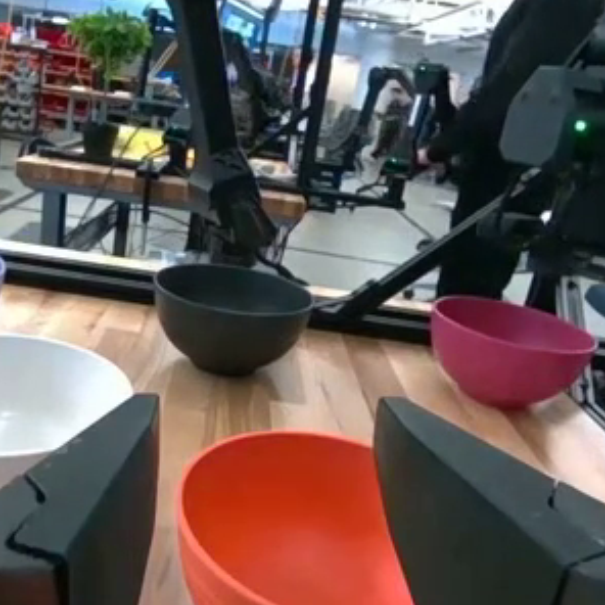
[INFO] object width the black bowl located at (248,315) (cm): 12.7
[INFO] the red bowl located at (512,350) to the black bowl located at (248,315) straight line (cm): 23.7
